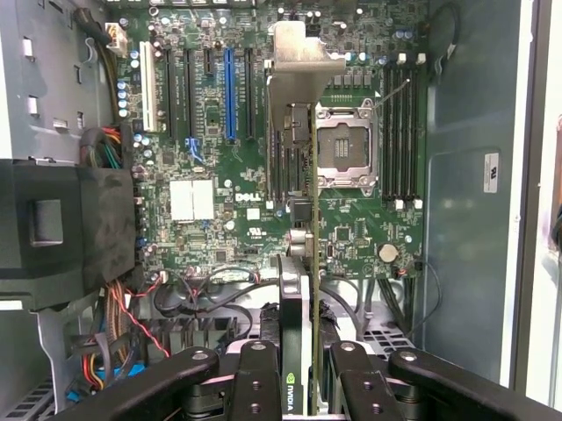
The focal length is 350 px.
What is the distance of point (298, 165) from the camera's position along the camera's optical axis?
1.197 ft

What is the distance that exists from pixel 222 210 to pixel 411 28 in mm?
274

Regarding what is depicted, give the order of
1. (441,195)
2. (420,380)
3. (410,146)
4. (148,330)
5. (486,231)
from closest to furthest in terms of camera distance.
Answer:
(420,380) < (486,231) < (148,330) < (441,195) < (410,146)

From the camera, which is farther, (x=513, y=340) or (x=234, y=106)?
(x=234, y=106)

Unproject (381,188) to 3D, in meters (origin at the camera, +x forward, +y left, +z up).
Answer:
(0.371, -0.109, 0.028)

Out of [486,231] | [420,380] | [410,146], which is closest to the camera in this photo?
[420,380]

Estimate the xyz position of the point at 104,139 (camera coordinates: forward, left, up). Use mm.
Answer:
(311, 159, 69)

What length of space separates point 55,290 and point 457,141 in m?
0.348

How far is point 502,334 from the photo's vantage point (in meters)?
0.241

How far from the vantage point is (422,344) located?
387 mm

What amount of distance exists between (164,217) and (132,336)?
129 mm

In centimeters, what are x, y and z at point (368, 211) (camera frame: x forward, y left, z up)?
(37.4, -9.5, 0.3)

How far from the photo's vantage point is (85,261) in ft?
0.842

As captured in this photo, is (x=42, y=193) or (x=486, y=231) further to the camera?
(x=486, y=231)

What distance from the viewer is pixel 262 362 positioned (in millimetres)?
96

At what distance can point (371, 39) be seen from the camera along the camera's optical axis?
13.99 inches

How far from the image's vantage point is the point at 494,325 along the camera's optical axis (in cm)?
25.6

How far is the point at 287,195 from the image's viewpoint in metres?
0.365

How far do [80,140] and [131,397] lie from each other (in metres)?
0.276

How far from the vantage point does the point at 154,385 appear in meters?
0.083

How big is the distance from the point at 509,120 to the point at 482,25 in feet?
0.286

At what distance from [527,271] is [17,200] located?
33.7cm

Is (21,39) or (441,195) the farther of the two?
(441,195)
